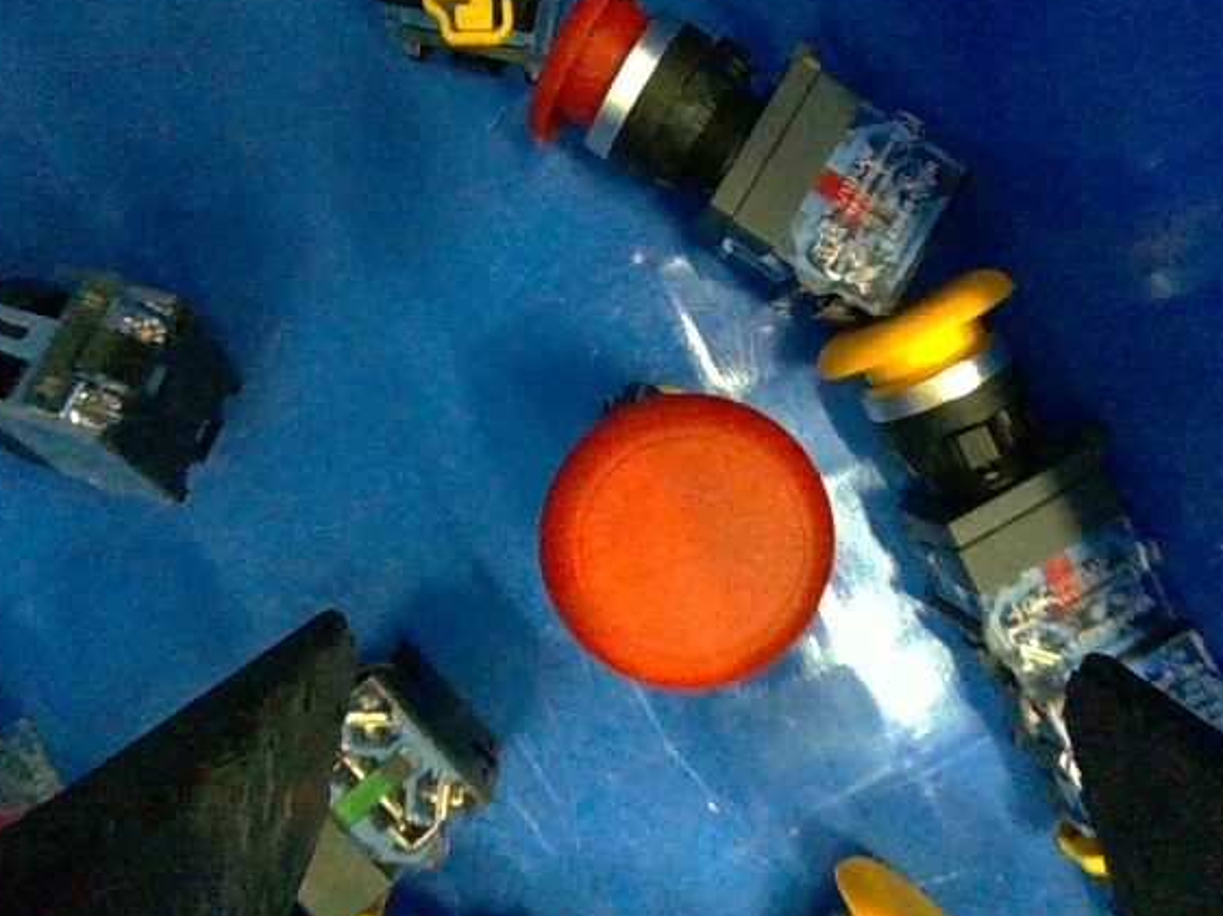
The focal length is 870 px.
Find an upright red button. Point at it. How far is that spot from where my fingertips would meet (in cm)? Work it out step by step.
Where the fingertips would meet: pixel (704, 650), depth ≈ 10.2 cm
Upright red button: pixel (686, 536), depth ≈ 10.5 cm
Ahead = object depth − fingertip depth = 10.5 − 10.2 = 0.3 cm
Right of the fingertips ≈ -0.2 cm
Down from the fingertips ≈ -1.3 cm
Distance = √(ahead² + right² + down²) = √(0.3² + (-0.2)² + (-1.3)²) = 1.3 cm
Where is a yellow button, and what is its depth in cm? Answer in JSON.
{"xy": [925, 342], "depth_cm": 14.7}
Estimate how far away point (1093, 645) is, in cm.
15.7
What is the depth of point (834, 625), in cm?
18.1
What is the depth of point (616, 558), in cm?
10.5
